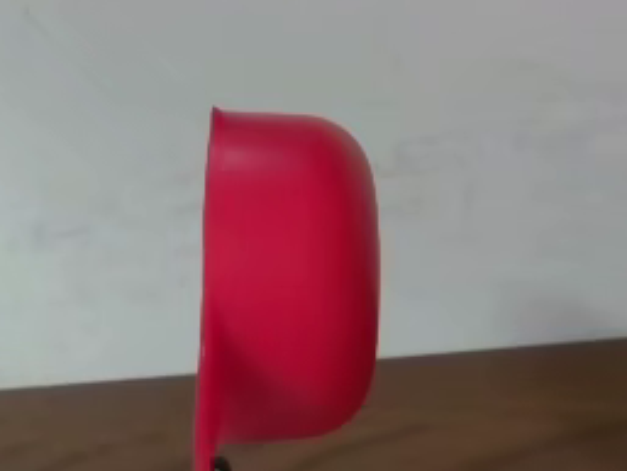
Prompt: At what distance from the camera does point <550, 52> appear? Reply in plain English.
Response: Point <550, 52> sits about 43 centimetres away.

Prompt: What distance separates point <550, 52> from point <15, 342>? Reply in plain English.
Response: That's roughly 47 centimetres.

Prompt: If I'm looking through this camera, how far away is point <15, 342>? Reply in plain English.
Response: Somewhere near 65 centimetres.

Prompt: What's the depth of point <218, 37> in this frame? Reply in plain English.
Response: Looks like 46 centimetres.

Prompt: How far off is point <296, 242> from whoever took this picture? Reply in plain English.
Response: Point <296, 242> sits about 10 centimetres away.

